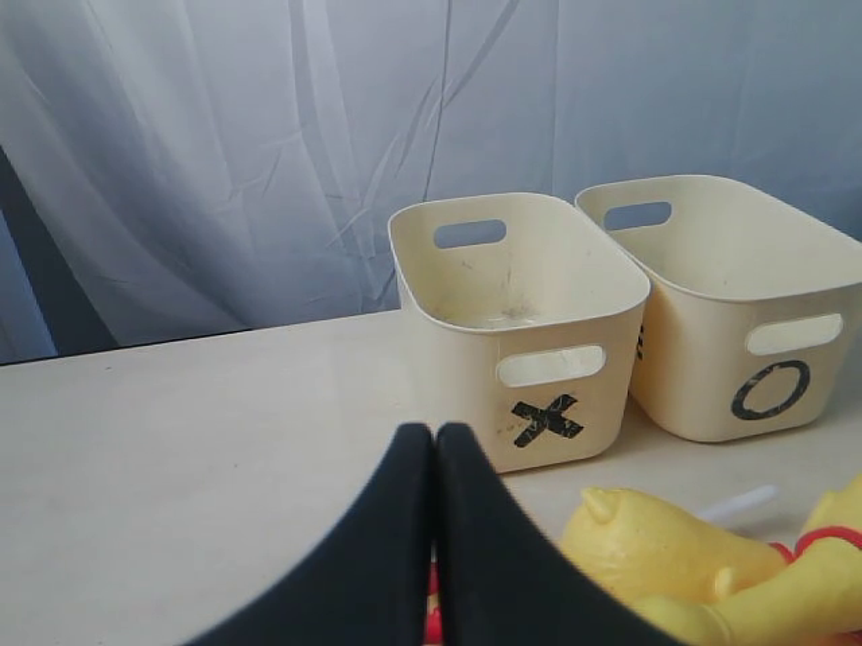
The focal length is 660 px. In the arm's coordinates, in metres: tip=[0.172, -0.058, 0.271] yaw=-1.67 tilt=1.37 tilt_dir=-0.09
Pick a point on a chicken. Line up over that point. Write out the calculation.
Chicken: pixel (660, 545)
Going straight down, the gripper lands: below the image
Offset right in the image ≈ 0.111 m
Offset up in the image ≈ 0.129 m
Image right, in the arm's axes = (cos(yaw), sin(yaw)) = (cos(-1.67), sin(-1.67)) = (-0.099, -0.995)
Image up, in the arm's axes = (-sin(yaw), cos(yaw)) = (0.995, -0.099)
Move = offset right × image right + offset up × image up = 0.111 × (-0.099, -0.995) + 0.129 × (0.995, -0.099) = (0.117, -0.123) m
Target = tip + move = (0.172, -0.058) + (0.117, -0.123) = (0.289, -0.181) m
Length of the move = √(0.117² + (-0.123)²) = 0.170 m
Lined up to begin with (within 0.02 m)? 0.170 ≥ 0.02, so no
